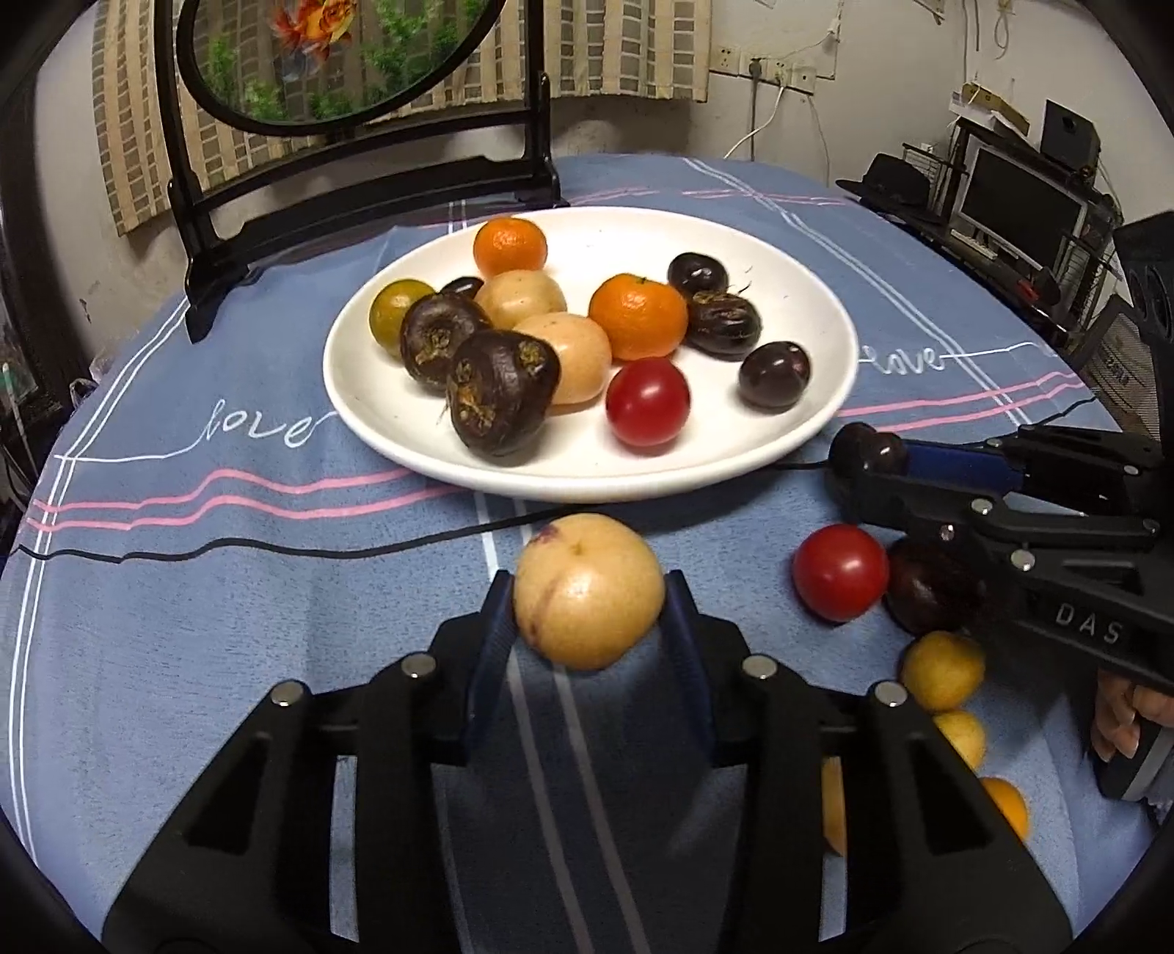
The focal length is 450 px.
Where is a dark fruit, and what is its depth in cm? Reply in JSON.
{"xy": [927, 594], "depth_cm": 11.0}
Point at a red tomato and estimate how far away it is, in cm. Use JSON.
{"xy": [840, 572], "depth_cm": 11.5}
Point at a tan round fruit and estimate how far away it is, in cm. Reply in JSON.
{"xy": [587, 591], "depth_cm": 10.5}
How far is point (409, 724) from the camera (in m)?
0.06
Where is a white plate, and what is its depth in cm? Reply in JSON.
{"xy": [756, 269], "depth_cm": 24.7}
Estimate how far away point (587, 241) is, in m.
0.28
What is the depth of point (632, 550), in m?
0.12
